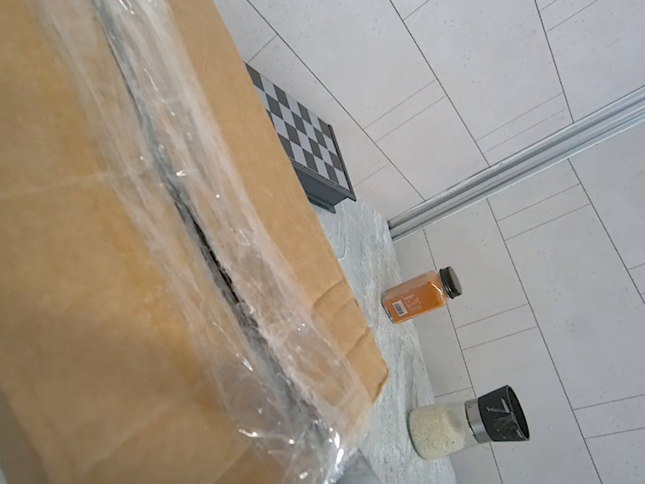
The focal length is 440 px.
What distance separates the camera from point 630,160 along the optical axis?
767 mm

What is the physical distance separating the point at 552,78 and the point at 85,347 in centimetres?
77.3

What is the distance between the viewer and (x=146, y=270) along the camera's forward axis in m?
0.11

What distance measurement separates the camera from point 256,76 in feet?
1.76

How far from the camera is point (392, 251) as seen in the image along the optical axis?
84.6cm

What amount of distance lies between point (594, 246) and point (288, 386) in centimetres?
75.7

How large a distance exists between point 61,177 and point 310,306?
8.5cm

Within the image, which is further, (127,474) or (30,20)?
(30,20)

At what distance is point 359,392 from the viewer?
0.476 ft

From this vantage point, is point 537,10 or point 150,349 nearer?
point 150,349

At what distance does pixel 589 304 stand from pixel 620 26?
36.0cm

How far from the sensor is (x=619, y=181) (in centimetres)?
76.5

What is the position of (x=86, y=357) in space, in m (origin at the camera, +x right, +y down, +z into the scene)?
(-0.052, 0.024, 0.089)

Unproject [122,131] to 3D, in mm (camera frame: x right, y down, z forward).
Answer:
(-56, -28, 117)

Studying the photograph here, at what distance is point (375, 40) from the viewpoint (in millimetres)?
606

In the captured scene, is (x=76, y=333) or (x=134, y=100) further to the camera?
(x=134, y=100)

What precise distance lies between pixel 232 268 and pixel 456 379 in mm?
740

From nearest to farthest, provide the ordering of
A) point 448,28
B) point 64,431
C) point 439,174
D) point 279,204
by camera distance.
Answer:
point 64,431
point 279,204
point 448,28
point 439,174

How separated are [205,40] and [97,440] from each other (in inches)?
5.40

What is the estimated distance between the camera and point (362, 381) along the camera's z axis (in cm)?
15.3

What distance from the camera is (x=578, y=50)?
2.234ft

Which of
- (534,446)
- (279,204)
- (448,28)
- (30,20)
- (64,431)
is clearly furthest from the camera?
(534,446)

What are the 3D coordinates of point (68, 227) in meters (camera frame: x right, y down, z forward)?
(-0.060, -0.003, 0.096)
